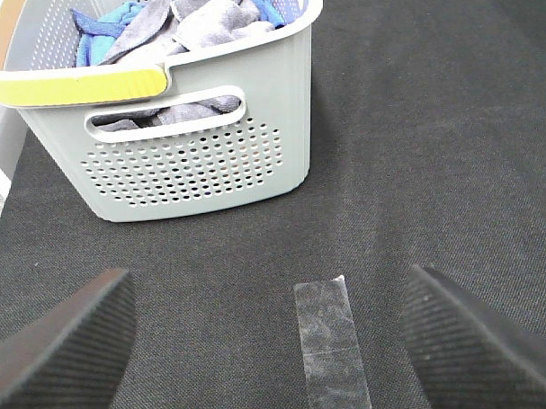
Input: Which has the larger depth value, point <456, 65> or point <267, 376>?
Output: Point <456, 65>.
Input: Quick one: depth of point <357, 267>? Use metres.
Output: 0.404 m.
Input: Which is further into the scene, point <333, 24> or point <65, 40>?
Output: Point <333, 24>.
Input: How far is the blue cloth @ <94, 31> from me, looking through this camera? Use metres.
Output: 0.523 m.
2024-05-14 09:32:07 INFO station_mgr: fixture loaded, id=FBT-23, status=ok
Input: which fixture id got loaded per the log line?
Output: FBT-23
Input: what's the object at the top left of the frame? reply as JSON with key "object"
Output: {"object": "laundry basket"}
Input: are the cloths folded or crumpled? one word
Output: crumpled
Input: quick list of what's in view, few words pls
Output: basket, cloths, tape strip, dark fabric surface, gripper fingers
